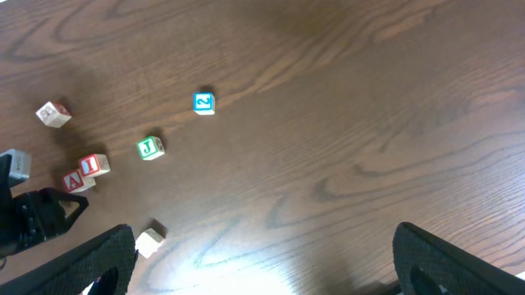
### If we only count the gripper's forward direction, how far is the green-lettered wooden cube from the fingertips in centimeters?
31.6 cm

### Guess how far the pale block at (77, 183) is from the lens. Answer in centimeters.
42.7 cm

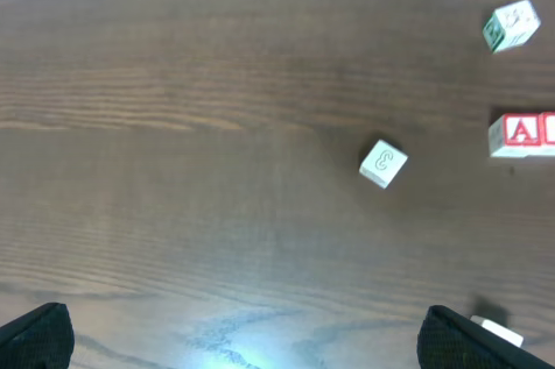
### If we only count the gripper's forward direction, how far is the block at (385, 160) from the fingertips in centimeters?
25.2 cm

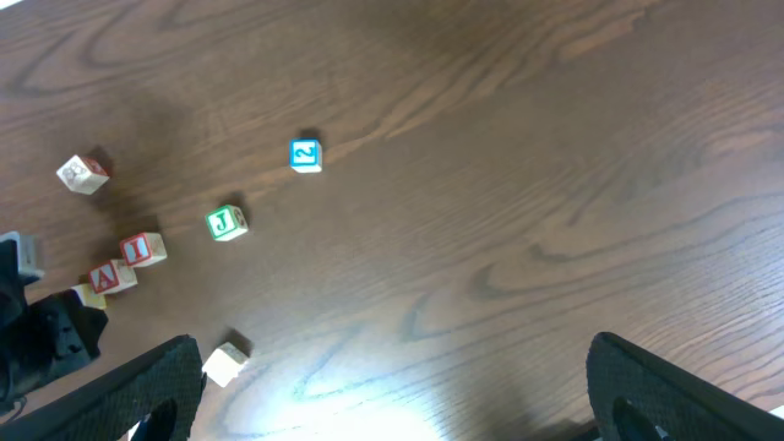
### If we only count the gripper's forward direction, how far is the pale block at (113, 276) from the fingertips in centimeters?
28.8 cm

